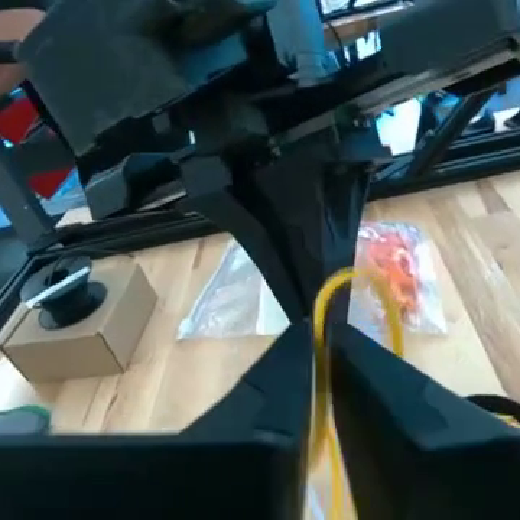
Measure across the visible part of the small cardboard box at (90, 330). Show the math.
True size ≈ 14.3 cm
Endpoints: (27, 378), (150, 285)
Size in the image = √((150 − 27)² + (378 − 285)²) = 154 px
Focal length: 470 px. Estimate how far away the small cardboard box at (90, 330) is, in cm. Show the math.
Depth = focal length × true size ÷ size in the image = 470 × 14.3 ÷ 154 = 43.6 cm
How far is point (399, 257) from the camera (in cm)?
44.4
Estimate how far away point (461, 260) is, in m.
0.437
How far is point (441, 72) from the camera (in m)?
0.128
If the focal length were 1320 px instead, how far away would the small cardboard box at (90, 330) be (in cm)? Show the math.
Depth = focal length × true size ÷ size in the image = 1320 × 14.3 ÷ 154 = 122.6 cm
